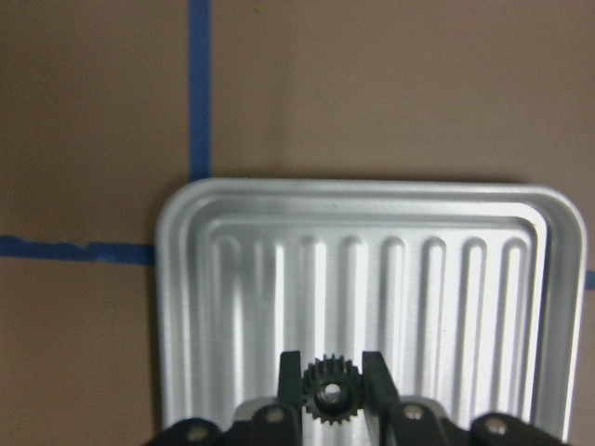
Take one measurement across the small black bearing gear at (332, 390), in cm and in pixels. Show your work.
Actual size ≈ 1.9 cm
Edge pixels: (329, 359), (335, 421)
Size in pixels = √((335 - 329)² + (421 - 359)²) = 62 px
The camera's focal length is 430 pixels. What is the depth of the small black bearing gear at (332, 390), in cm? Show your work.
Depth = focal length · actual size / size in pixels = 430 · 1.9 / 62 = 13.2 cm
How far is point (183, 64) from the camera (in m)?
0.193
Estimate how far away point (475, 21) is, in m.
0.198
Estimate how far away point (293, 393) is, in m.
0.125
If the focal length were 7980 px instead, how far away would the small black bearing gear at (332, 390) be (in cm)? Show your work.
Depth = focal length · actual size / size in pixels = 7980 · 1.9 / 62 = 244.5 cm
